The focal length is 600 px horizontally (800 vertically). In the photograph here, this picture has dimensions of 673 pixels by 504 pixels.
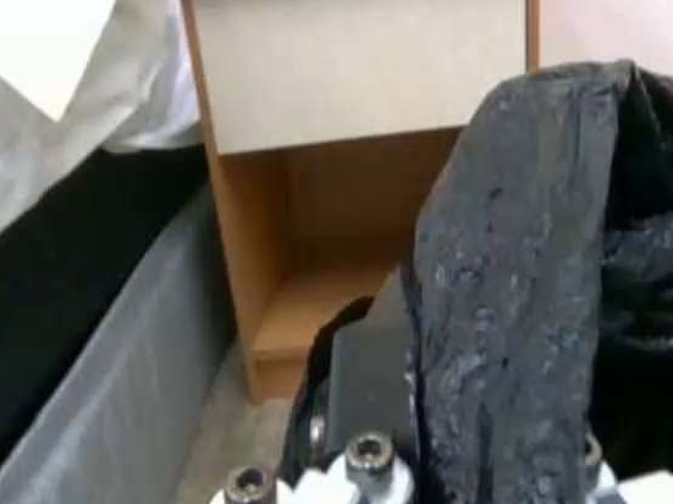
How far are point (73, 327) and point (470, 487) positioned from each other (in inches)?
23.99

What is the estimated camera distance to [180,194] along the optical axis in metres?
0.927

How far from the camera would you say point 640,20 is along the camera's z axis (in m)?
0.935

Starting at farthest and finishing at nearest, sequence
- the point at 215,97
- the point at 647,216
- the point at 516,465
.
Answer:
1. the point at 215,97
2. the point at 647,216
3. the point at 516,465

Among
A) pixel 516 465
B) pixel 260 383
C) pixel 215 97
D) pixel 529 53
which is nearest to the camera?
pixel 516 465

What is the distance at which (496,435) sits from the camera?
0.097 metres

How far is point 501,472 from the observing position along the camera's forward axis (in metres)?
0.093

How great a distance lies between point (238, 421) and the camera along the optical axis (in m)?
0.838

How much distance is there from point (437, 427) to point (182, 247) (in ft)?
2.533

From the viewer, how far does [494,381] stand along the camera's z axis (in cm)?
10.2

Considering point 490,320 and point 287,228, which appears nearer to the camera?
point 490,320

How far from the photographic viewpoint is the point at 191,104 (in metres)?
0.810

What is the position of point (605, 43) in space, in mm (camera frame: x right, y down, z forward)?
(434, -252, 954)

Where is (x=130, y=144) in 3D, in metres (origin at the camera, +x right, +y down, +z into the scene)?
(-0.240, -0.093, 0.730)

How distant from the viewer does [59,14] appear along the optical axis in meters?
0.438

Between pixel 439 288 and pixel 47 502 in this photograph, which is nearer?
pixel 439 288

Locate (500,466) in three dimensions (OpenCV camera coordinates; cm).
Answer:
(2.7, 2.6, 9.4)

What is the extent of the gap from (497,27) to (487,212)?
58.4cm

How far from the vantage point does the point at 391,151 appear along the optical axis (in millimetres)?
1048

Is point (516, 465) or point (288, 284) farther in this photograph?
point (288, 284)

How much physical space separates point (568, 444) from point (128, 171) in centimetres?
74.9

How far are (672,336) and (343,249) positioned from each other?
0.879 metres

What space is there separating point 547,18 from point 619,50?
12.3 centimetres
